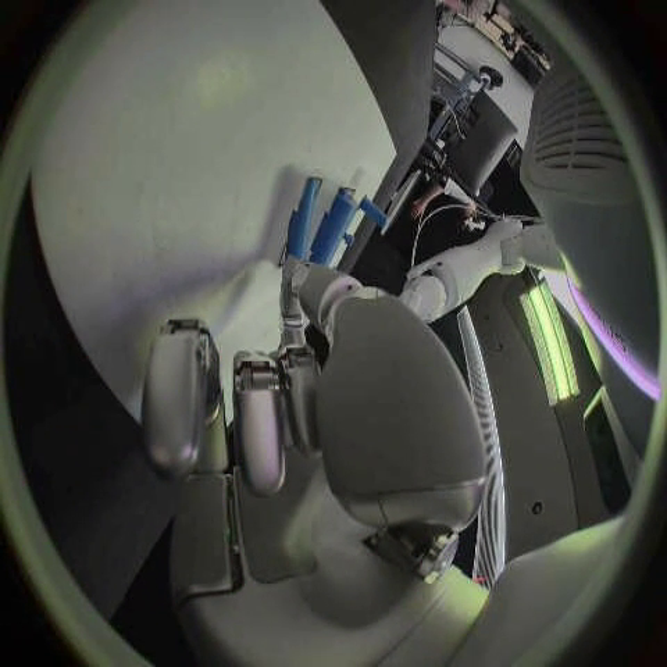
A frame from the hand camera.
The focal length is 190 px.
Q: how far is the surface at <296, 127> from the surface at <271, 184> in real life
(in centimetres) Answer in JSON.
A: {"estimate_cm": 2.8}
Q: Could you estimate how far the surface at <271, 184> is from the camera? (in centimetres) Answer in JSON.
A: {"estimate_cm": 8.6}
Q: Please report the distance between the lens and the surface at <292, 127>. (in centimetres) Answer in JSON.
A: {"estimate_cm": 7.0}
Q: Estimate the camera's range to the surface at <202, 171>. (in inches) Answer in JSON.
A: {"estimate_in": 1.9}
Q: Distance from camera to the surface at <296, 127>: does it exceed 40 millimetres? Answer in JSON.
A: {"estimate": true}
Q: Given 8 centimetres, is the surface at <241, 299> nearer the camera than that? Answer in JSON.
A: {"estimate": false}
